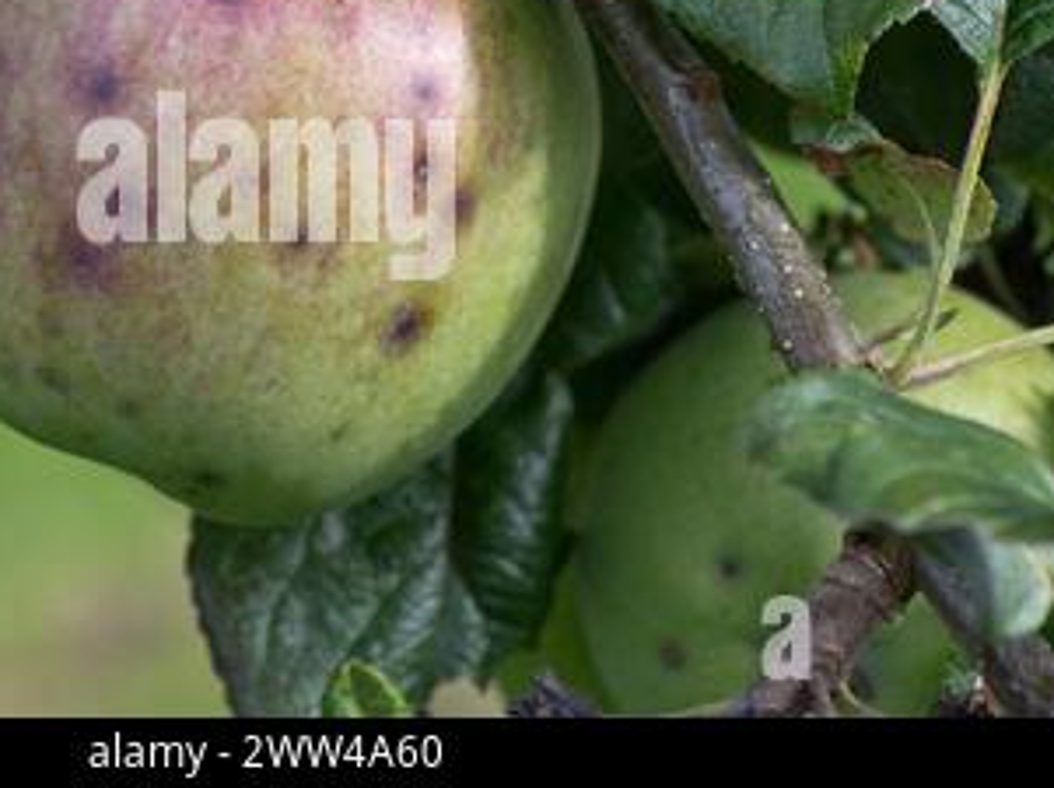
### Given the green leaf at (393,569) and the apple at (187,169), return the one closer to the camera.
The apple

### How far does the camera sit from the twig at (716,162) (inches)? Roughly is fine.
21 in

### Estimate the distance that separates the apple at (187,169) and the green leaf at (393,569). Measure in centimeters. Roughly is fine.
12 cm

